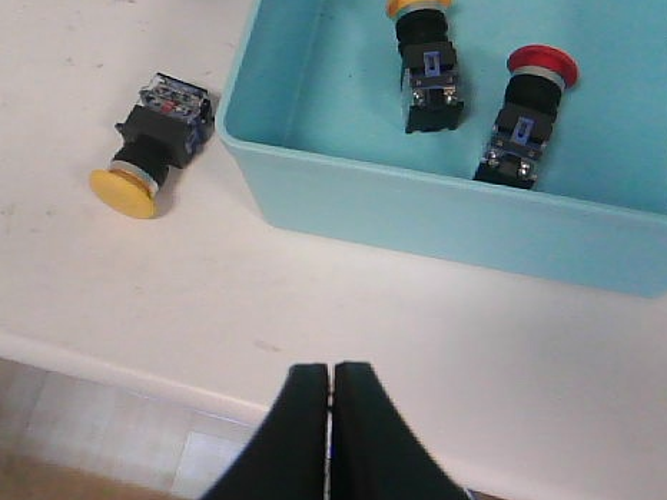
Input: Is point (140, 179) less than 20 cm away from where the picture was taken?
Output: no
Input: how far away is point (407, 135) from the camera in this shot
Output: 40.9 cm
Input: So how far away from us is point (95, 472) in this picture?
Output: 105.3 cm
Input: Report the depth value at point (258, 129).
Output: 35.3 cm
